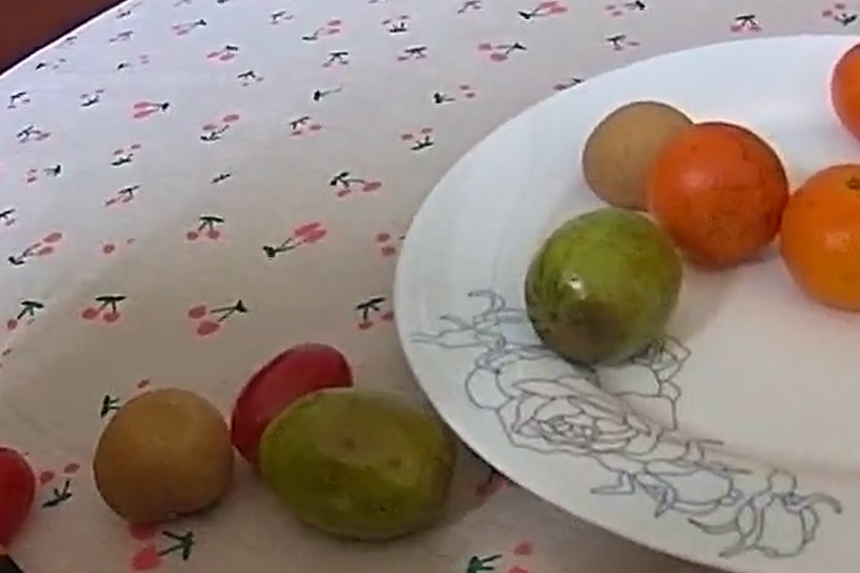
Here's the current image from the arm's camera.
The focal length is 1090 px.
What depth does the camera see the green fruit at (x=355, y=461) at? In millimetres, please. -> 194 mm.
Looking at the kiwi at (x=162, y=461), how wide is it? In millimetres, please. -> 29 mm.
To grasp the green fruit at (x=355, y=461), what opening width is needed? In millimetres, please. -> 36 mm.
